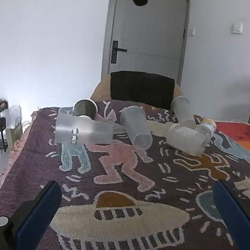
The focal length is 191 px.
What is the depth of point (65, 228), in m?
0.24
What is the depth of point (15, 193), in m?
0.27
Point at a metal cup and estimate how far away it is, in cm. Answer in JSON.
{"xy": [84, 108], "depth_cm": 57.7}
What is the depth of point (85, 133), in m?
0.49
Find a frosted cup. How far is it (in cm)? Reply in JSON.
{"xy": [82, 131], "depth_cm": 48.0}
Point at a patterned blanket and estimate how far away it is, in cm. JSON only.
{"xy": [123, 177], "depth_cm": 38.7}
